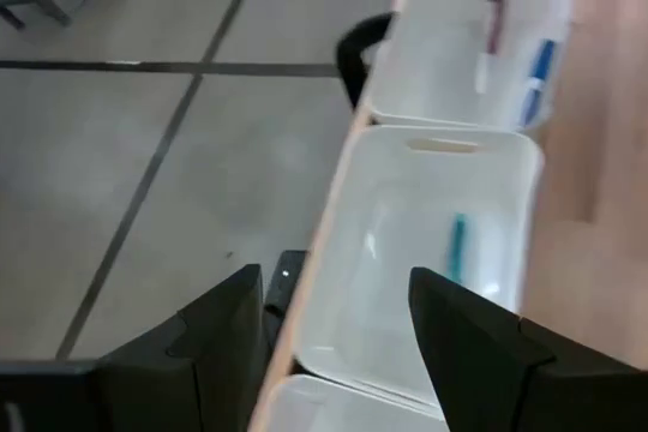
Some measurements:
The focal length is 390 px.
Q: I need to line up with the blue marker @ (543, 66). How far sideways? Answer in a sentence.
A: The side-to-side move that centers the gripper on the blue marker @ (543, 66) is 20.8 centimeters right.
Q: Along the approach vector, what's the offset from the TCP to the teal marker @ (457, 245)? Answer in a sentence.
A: The approach-axis offset between the TCP and the teal marker @ (457, 245) is 19.6 centimeters.
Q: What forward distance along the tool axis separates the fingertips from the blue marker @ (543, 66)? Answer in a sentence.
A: The forward offset of the blue marker @ (543, 66) from the gripper's fingertips along the gripper's pointing direction is 28.9 centimeters.
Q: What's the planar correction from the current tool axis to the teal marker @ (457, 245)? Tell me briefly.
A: The gripper should go 11.3 centimeters right and 7.3 centimeters down.
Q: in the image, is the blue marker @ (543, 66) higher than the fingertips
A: Yes.
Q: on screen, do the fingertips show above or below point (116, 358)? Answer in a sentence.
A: The fingertips appear above point (116, 358) in the image.
